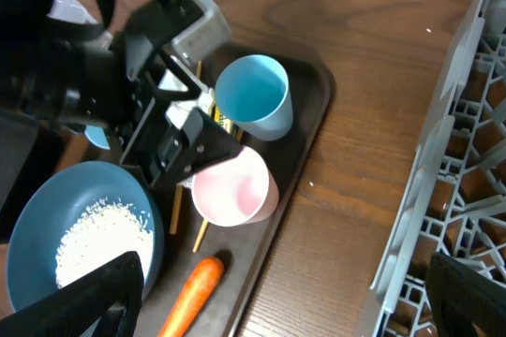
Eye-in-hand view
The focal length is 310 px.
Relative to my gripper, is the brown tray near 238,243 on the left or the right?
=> For the brown tray near 238,243, it's left.
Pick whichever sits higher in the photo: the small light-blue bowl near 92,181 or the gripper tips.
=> The small light-blue bowl near 92,181 is higher in the photo.
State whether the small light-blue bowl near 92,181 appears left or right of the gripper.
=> I'd say left.
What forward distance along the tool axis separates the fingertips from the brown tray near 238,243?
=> Looks like 21.3 centimeters.
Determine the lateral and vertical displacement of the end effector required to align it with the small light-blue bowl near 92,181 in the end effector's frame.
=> It's 25.7 centimeters to the left and 10.8 centimeters down in the gripper's frame.
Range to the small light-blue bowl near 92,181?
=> Looks like 39.2 centimeters.
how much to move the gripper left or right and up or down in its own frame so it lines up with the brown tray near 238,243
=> Aligning the claw with the brown tray near 238,243 in the gripper's frame takes 6.0 centimeters to the left and 15.7 centimeters down.
